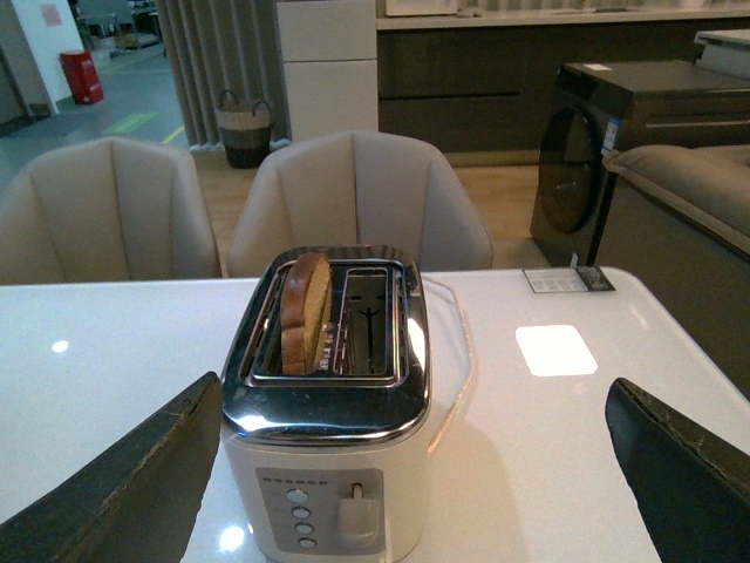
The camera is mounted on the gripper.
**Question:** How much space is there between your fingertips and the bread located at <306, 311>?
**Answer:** approximately 0.255 m

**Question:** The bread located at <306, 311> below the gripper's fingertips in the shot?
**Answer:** no

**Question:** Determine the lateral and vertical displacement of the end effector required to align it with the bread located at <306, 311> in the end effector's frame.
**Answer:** left by 0.060 m and down by 0.121 m

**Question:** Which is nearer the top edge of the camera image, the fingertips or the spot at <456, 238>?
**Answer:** the spot at <456, 238>

